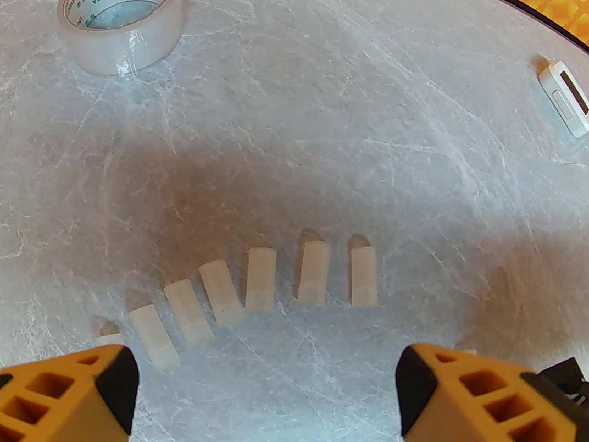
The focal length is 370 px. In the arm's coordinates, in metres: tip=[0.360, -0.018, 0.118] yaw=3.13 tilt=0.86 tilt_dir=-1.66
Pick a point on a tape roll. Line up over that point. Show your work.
Tape roll: at (119, 15)
Where the gripper would land: (221, 334)
Error right in the image ≈ -0.092 m
Error up in the image ≈ 0.235 m
Image right, in the arm's axes = (cos(yaw), sin(yaw)) = (cos(3.13), sin(3.13)) = (-1.000, 0.012)
Image up, in the arm's axes = (-sin(yaw), cos(yaw)) = (-0.012, -1.000)
Move = error right · image right + error up · image up = -0.092 · (-1.000, 0.012) + 0.235 · (-0.012, -1.000) = (0.089, -0.236) m
Goal = tip + move = (0.360, -0.018) + (0.089, -0.236) = (0.449, -0.254) m
Distance to move = √(0.089² + (-0.236)²) = 0.252 m
Lined up already (within 0.02 m)? 0.252 ≥ 0.02, so no
